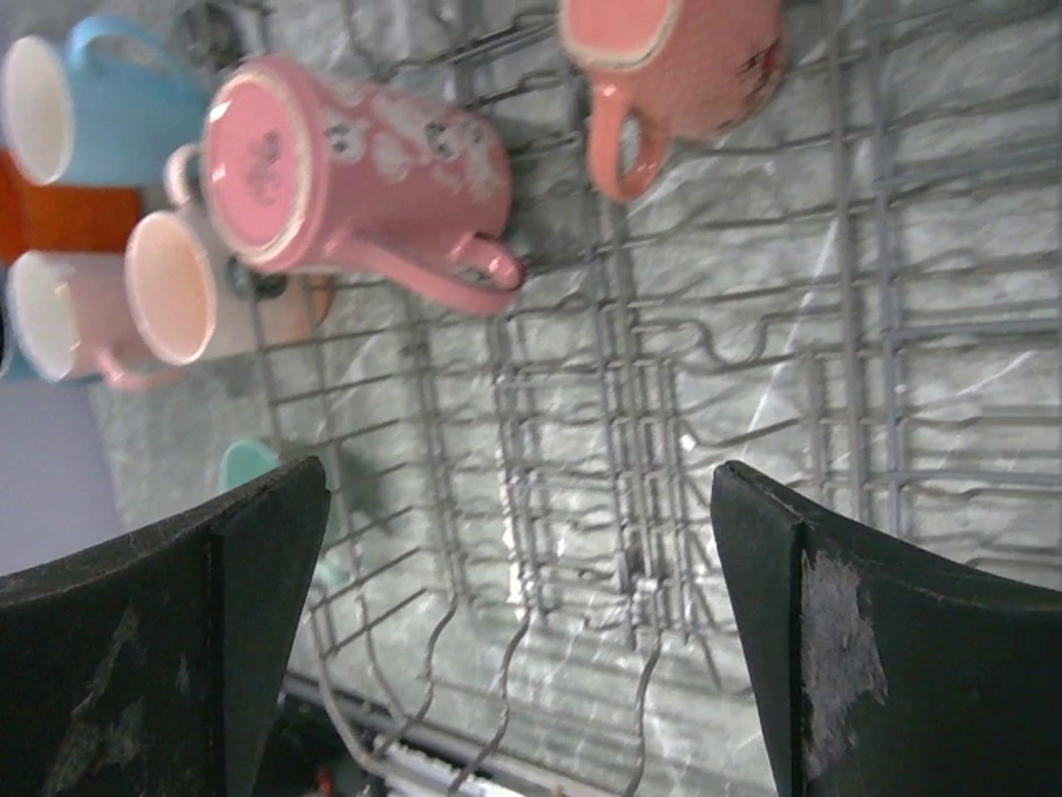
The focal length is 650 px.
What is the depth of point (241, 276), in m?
0.343
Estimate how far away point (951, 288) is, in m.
0.253
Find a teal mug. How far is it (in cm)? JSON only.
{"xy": [93, 117], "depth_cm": 38.3}
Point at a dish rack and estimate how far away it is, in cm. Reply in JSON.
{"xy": [823, 306], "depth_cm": 27.9}
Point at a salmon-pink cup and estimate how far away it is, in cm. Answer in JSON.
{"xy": [334, 173], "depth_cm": 24.9}
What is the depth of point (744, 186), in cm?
28.6
